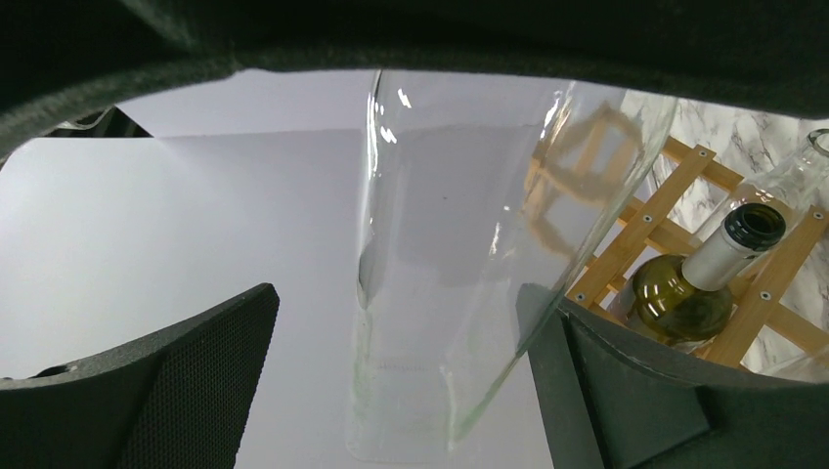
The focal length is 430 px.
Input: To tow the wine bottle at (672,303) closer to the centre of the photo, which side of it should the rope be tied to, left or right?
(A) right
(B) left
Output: B
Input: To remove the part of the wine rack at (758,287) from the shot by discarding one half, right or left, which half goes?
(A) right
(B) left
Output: A
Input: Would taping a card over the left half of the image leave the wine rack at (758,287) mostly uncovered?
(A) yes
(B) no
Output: A
